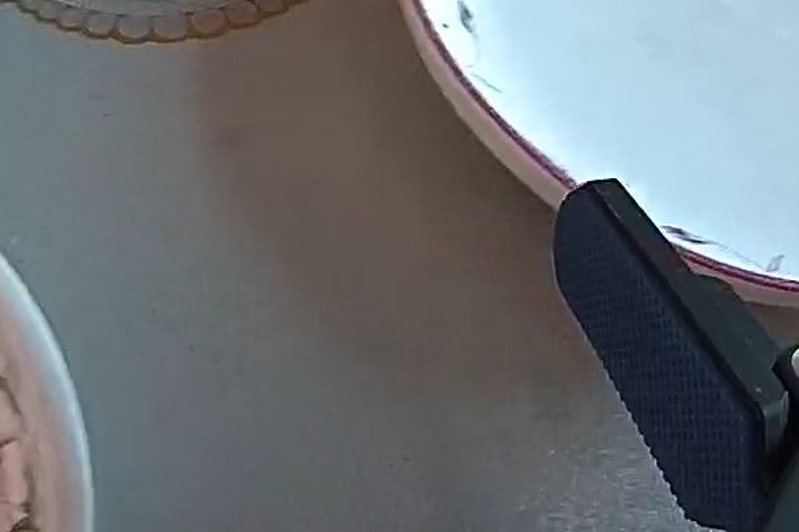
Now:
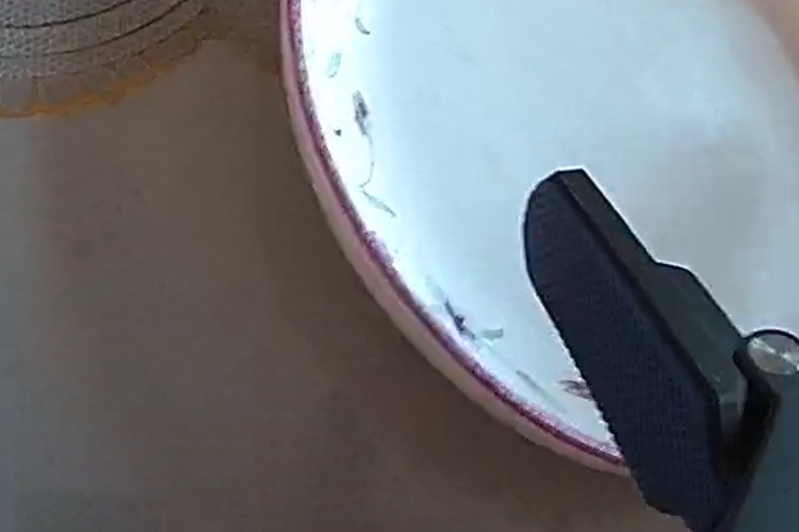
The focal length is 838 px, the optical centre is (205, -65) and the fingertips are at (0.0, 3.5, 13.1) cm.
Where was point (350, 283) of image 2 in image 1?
[469, 143]
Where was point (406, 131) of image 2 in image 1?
[507, 31]
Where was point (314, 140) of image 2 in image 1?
[428, 35]
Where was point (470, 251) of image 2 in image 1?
[571, 121]
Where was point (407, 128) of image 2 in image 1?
[509, 29]
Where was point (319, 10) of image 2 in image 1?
out of view
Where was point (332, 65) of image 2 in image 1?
out of view
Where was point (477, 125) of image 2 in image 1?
[573, 26]
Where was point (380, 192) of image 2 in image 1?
[486, 74]
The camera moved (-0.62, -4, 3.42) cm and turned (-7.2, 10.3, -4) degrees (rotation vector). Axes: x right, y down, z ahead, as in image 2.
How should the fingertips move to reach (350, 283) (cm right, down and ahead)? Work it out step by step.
Same point in image 1: (469, 143)
Lens distortion: significant, but it mostly cancels in the depth
With the camera's turn undone = (469, 143) rotated by (7.2, -10.3, 4) degrees = (296, 40)
Parallax in y = 40 - 283 = -243 px
Pixels from centre = 40 - (-65) = 105 px
Depth = (focal length * move down - pixels from centre * move ahead) / parallax = (838 * (-4) - 105 * 3.42) / (-243) = (-3352 - 359.1) / (-243) = -3711.1 / (-243) = 15.3 cm
Right of the camera ≈ 2.8 cm
Down from the camera ≈ 6.8 cm
Offset = (right, down, depth) - fingertips = (2.8, 6.8, 15.3) - (0.0, 3.5, 13.1) = (2.8, 3.3, 2.2) cm
Between the fingers? no
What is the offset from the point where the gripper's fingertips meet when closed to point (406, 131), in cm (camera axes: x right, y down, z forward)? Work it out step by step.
Same point in image 1: (507, 31)
Lens distortion: significant, but it mostly cancels in the depth
With the camera's turn undone = (507, 31) rotated by (7.2, -10.3, 4) degrees = (341, -62)
Parallax in y = -62 - 131 = -193 px
Pixels from centre = -62 - (-65) = 3 px
Depth = (focal length * move down - pixels from centre * move ahead) / parallax = (838 * (-4) - 3 * 3.42) / (-193) = (-3352 - 10.26) / (-193) = -3362.26 / (-193) = 17.4 cm
Right of the camera ≈ 4.3 cm
Down from the camera ≈ 4.2 cm
Offset = (right, down, depth) - fingertips = (4.3, 4.2, 17.4) - (0.0, 3.5, 13.1) = (4.3, 0.7, 4.3) cm
Between the fingers? no
